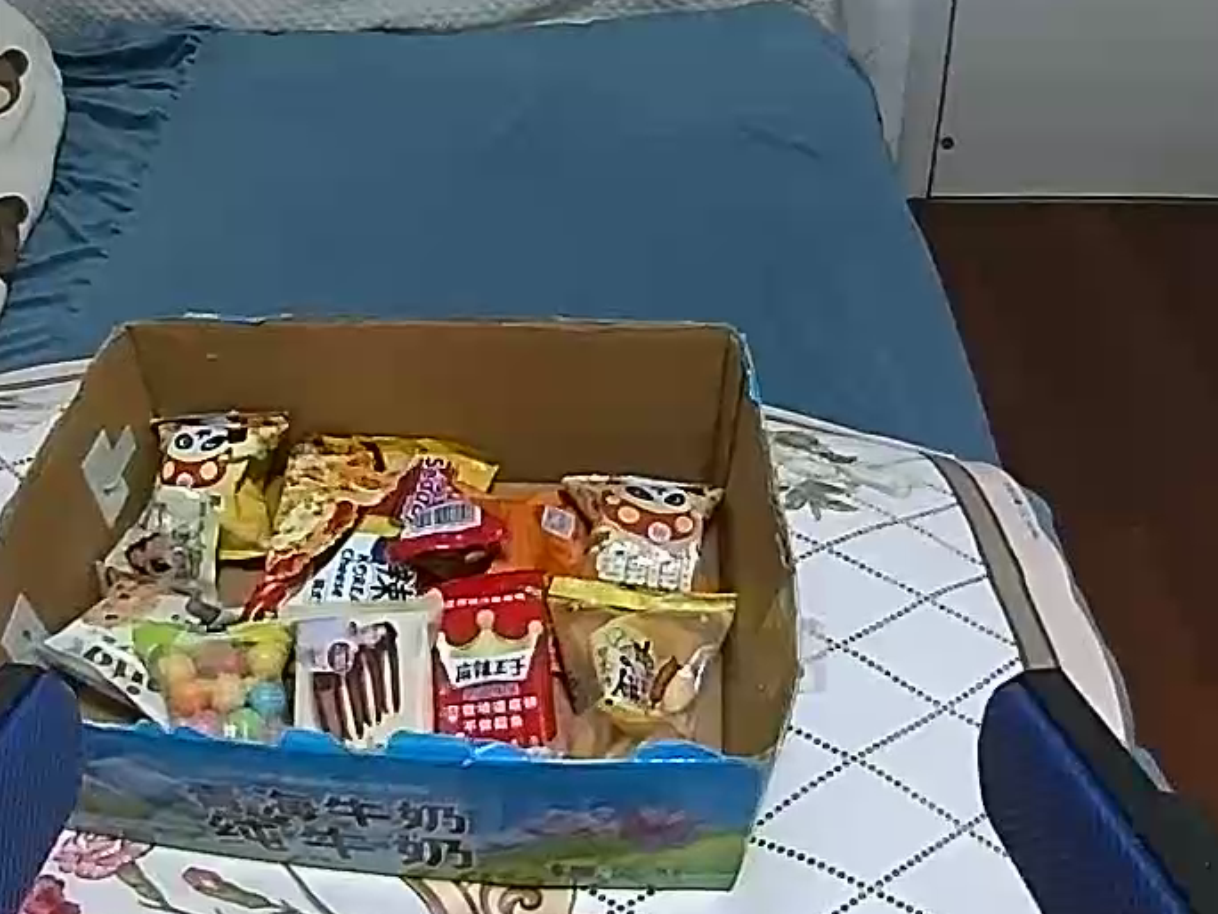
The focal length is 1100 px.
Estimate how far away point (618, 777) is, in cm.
36.0
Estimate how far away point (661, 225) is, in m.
1.347
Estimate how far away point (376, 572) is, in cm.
51.6
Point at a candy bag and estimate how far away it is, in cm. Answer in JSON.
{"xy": [638, 522], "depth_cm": 52.2}
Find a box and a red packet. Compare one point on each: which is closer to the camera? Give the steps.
Box: pixel (538, 394), depth ~ 57.2 cm
Red packet: pixel (490, 635), depth ~ 48.8 cm
Compare the depths: 48.8 < 57.2
Closer to the camera: red packet
